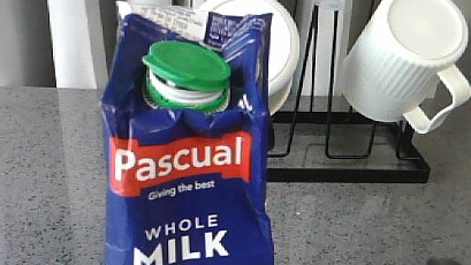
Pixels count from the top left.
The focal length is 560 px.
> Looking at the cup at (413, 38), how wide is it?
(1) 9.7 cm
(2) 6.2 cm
(1)
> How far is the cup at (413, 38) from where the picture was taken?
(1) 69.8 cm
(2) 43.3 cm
(2)
